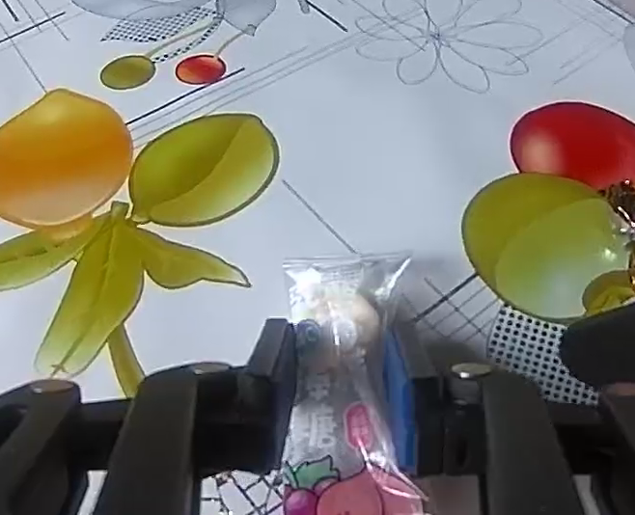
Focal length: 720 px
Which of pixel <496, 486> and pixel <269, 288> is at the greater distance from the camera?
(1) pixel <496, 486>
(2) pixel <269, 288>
2
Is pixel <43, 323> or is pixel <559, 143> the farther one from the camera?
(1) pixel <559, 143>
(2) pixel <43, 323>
1
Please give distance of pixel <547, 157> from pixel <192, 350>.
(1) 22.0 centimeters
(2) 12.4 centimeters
2
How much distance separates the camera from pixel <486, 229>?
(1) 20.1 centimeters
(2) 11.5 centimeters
1
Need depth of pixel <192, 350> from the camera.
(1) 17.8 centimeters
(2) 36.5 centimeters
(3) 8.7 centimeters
1
